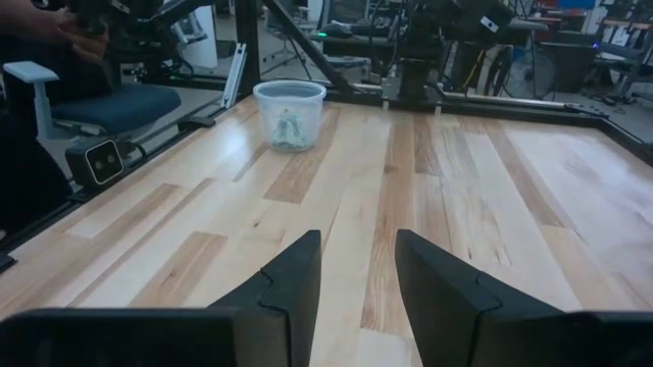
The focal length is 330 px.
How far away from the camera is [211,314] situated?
0.116 ft

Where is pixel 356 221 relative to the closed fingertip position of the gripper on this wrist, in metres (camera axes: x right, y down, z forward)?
(0.020, 0.019, 0.241)

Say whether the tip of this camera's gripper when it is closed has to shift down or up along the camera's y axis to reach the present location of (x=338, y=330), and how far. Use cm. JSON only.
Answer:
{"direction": "down", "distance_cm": 8.6}

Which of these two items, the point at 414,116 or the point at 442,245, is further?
the point at 414,116

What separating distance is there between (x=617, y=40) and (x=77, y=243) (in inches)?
178.27

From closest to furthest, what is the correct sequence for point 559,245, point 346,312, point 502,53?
point 346,312, point 559,245, point 502,53

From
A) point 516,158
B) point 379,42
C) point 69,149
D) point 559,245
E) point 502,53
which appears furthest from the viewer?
point 502,53

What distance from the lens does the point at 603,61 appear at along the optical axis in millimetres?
3391

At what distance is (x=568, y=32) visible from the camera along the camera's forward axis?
3283 millimetres

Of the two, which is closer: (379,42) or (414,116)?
(414,116)

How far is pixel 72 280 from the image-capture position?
265 millimetres

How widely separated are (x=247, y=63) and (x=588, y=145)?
676 mm

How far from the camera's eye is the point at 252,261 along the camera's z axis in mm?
293

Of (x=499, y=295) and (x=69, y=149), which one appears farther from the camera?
(x=69, y=149)

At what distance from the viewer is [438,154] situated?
0.505 meters

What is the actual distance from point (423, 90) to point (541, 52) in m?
3.460

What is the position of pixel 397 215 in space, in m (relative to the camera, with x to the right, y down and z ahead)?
(0.076, 0.032, 0.362)

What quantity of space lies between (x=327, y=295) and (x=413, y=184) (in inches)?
8.43

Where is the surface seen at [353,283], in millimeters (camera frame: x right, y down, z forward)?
(22, 82, 276)

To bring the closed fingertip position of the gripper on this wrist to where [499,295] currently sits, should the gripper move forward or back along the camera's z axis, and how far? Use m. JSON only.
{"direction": "back", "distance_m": 0.045}

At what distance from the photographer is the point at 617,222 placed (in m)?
0.368

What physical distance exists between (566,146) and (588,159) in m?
0.053

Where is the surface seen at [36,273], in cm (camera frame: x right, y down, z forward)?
(-24.1, 7.2, 27.0)

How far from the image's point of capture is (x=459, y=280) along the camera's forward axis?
70mm

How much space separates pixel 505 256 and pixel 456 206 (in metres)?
0.086

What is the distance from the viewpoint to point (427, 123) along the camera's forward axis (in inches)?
24.58

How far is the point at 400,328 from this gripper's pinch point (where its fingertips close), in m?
0.163
